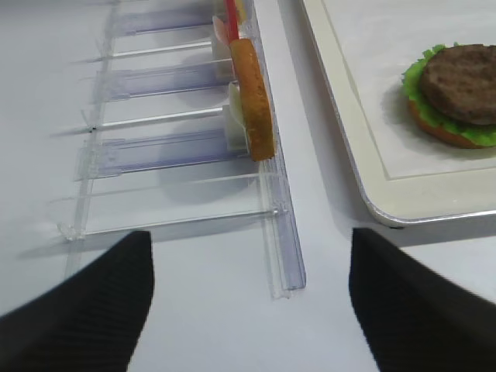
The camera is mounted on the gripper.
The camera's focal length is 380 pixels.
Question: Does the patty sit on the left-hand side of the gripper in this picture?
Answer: No.

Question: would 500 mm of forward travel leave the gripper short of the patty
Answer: No.

